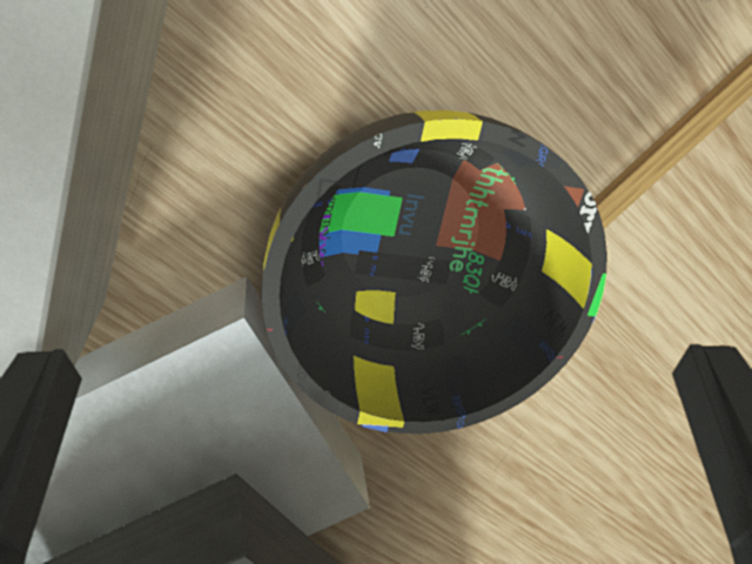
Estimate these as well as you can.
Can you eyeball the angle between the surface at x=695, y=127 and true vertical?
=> 89 deg
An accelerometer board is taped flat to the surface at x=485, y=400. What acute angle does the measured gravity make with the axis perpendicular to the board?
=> 89 deg
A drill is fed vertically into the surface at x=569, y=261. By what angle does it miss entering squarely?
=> 81 deg
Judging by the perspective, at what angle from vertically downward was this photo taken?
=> 28 deg
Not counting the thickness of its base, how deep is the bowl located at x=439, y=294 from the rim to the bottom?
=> 4.2 cm
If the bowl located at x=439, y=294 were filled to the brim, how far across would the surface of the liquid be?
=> 8.6 cm
